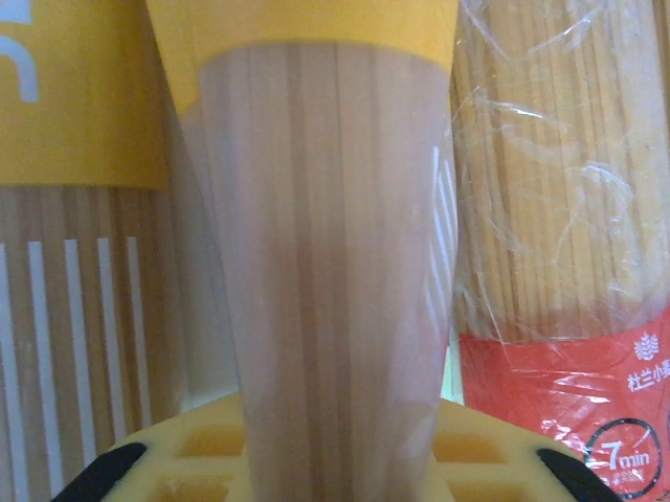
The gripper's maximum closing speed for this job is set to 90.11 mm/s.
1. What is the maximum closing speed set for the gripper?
90.11 mm/s
2. Would you say the yellow-orange spaghetti pack at pixel <335, 263> or pixel <593, 31> is farther from the camera?
pixel <593, 31>
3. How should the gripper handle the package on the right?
Grip it gently and evenly around its body, as the thin, dry strands inside could snap under excessive pressure.
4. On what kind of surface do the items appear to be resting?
A plain, pale surface
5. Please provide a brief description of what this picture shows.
The picture is a close-up view of three packages of long, dry pasta or noodles side by side, two with yellow bands and one with a red band, with yellow gripper parts visible at the bottom edge.
